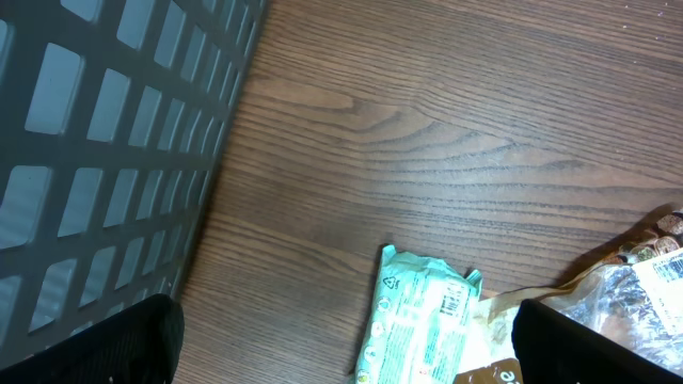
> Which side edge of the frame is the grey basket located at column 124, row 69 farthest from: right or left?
right
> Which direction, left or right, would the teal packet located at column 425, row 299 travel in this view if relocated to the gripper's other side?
left
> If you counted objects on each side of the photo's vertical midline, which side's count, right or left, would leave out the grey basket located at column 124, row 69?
right
